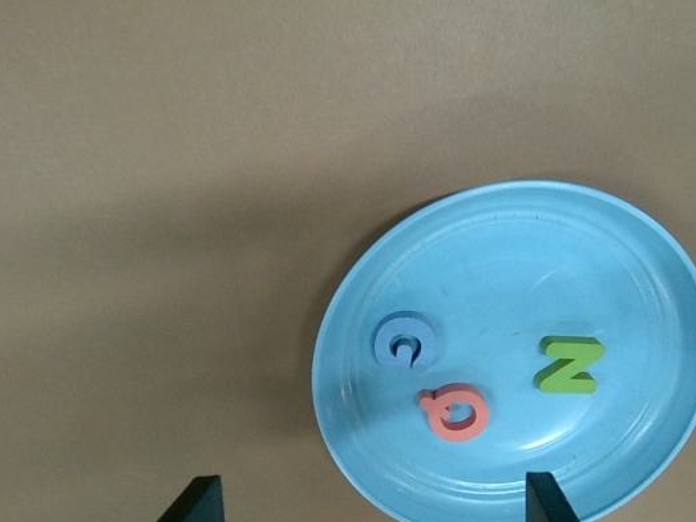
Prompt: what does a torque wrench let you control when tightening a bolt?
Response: How much torque is applied

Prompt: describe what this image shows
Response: A blue plate holding three colored toy letters sits on a plain brownish surface, with dark gripper tips at the bottom edge.

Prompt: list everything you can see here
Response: A blue plate, a blue letter, a pinkish-red letter, a green letter, two dark gripper tips and a tan surface.

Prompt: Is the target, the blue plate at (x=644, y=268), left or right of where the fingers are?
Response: right

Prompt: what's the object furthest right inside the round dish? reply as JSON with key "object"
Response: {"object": "green letter that looks like a Z or N"}

